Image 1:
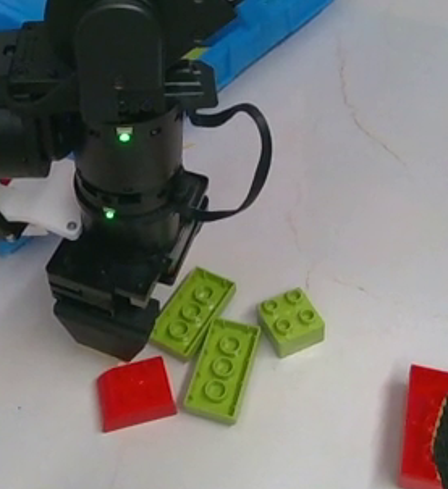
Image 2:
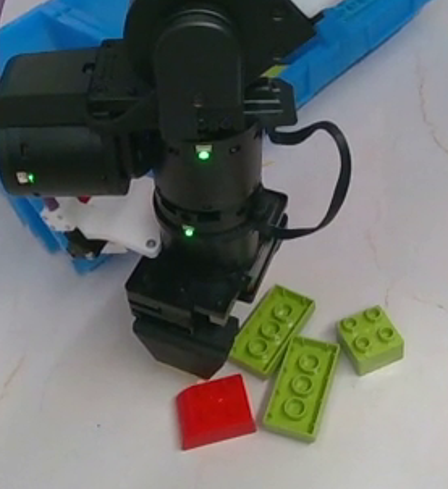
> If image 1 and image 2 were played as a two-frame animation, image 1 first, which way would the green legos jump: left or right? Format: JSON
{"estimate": "right"}
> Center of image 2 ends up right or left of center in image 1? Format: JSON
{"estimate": "left"}
